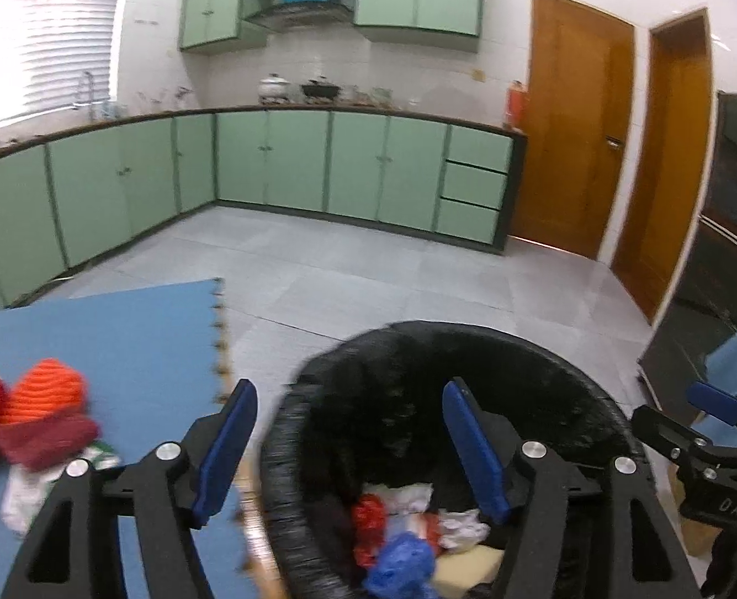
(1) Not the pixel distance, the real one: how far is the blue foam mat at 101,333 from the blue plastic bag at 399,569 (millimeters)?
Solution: 433
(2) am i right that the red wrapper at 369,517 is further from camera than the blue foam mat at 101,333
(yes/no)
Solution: yes
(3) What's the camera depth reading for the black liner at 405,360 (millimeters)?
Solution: 336
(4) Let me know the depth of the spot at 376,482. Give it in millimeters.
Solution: 393
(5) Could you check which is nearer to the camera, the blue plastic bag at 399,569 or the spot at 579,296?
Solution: blue plastic bag at 399,569
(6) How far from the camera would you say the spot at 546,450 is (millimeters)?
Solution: 72
